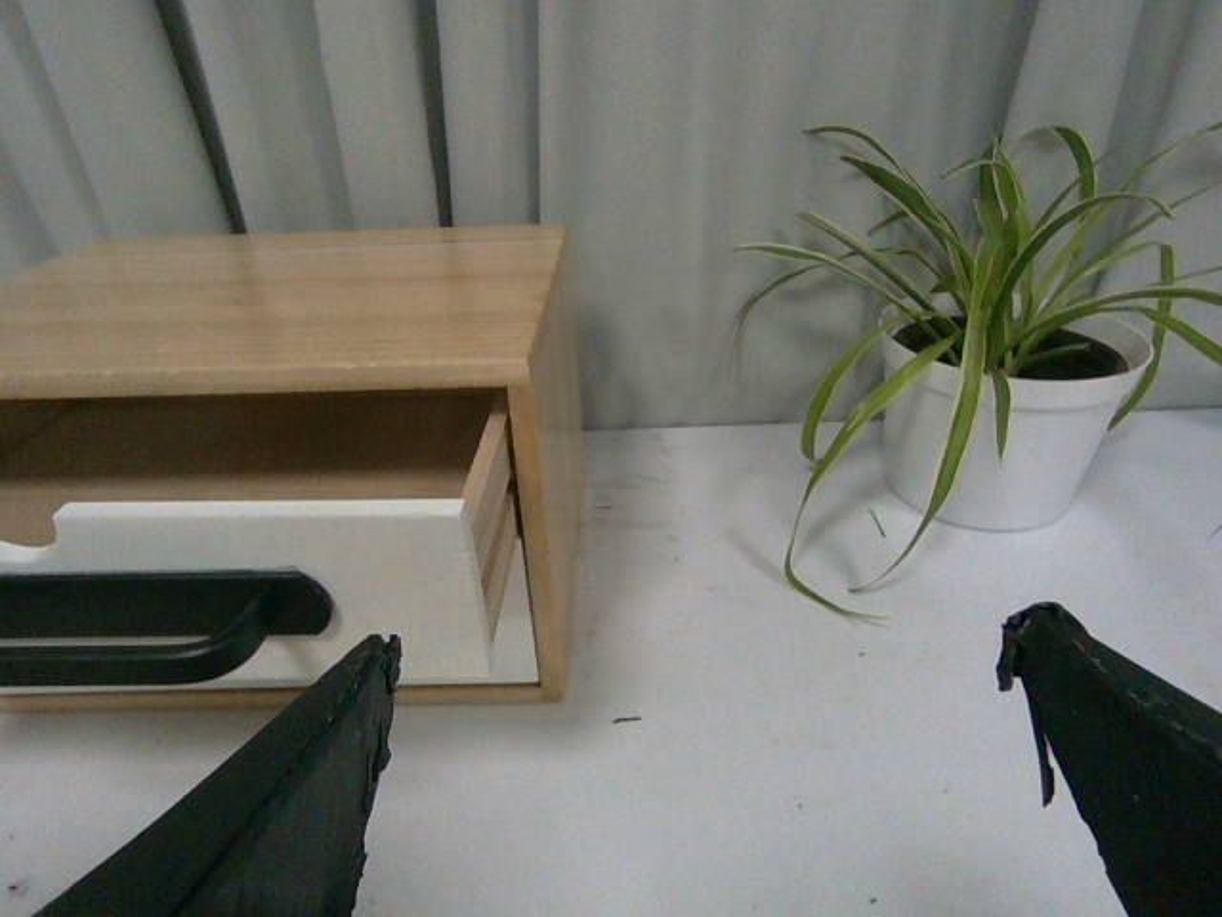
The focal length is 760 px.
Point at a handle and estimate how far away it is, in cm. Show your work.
Location: (107, 602)
Edge pixels: (164, 573), (166, 684)
Span in pixels = √((166 − 164)² + (684 − 573)²) = 111 px
Physical span ≈ 3.8 cm
Depth = focal length × physical span ÷ span in pixels = 760 × 3.8 ÷ 111 = 26.0 cm
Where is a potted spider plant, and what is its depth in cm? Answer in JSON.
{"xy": [1003, 354], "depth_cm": 52.6}
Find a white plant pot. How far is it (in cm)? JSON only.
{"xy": [1058, 419], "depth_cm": 49.2}
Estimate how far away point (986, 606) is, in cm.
48.9
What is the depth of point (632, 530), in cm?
57.0
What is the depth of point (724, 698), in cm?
43.2
